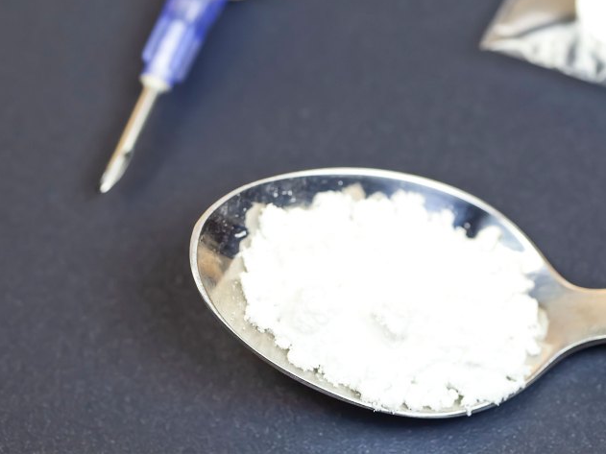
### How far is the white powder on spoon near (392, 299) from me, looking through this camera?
13.4 centimeters

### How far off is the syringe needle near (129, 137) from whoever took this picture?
14.7 centimeters

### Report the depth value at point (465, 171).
14.8 centimeters

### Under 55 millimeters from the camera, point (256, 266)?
no

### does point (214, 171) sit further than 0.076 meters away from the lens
yes

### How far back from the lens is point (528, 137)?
15.0 centimeters

